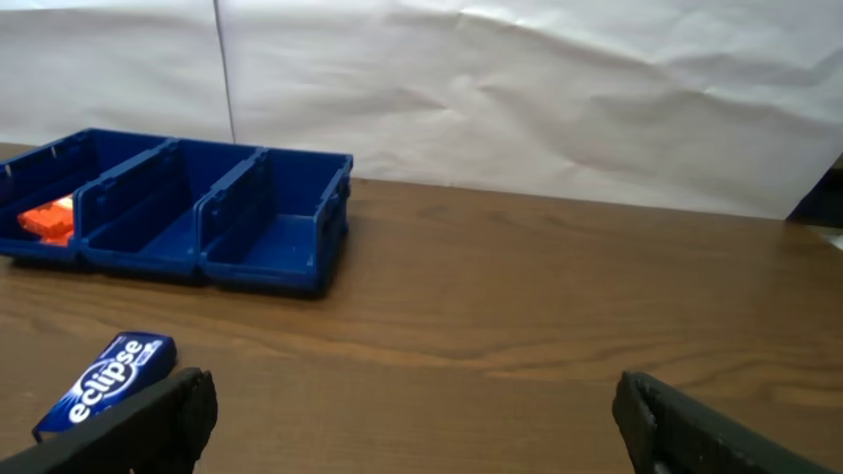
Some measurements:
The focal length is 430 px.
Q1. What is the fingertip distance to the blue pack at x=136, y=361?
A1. Approx. 25.5 cm.

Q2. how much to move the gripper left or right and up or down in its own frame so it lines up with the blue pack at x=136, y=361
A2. 18.3 cm to the left / 12.3 cm down.

